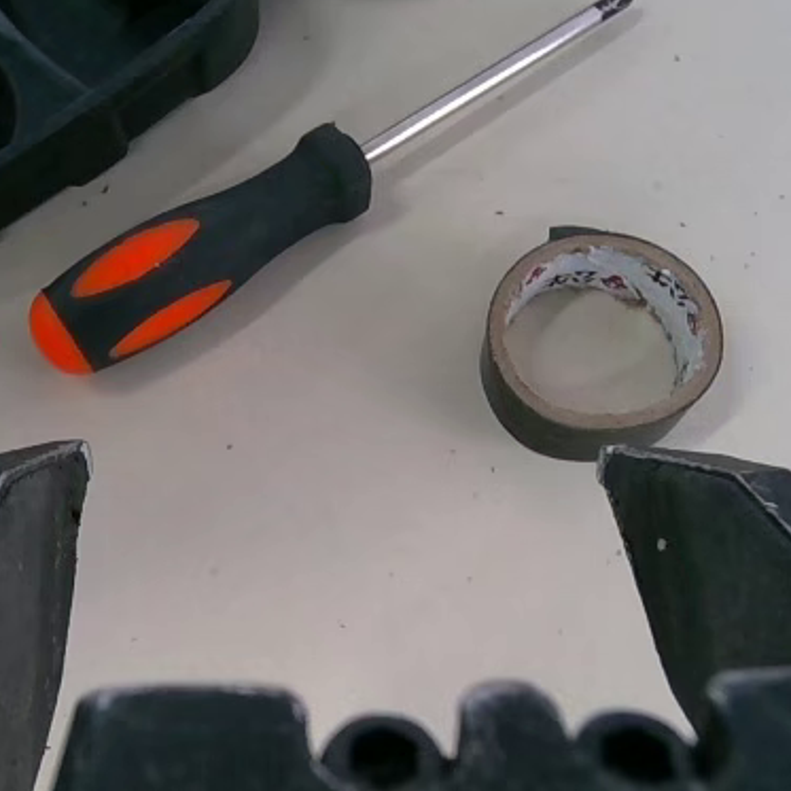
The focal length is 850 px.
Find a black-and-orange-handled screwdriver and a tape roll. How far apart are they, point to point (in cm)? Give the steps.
Black-and-orange-handled screwdriver: pixel (136, 291), depth ≈ 19.7 cm
Tape roll: pixel (626, 268), depth ≈ 20.2 cm
Gap across the image ≈ 11.6 cm
Depth gap = 20.2 - 19.7 = 0.5 cm
Total distance = √(gap across the image² + depth gap²) = √(11.6² + 0.5²) = 11.6 cm
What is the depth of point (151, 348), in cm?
21.8
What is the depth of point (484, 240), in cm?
22.1
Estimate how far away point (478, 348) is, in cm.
21.1
